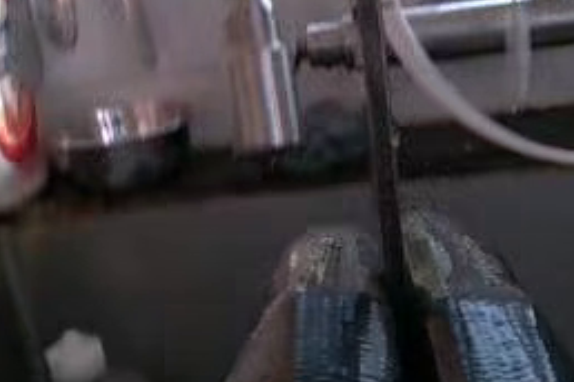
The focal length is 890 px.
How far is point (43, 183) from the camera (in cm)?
49.8
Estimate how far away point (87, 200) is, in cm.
49.3
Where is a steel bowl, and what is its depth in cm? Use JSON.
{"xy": [116, 147], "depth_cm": 48.9}
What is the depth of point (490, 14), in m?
0.46
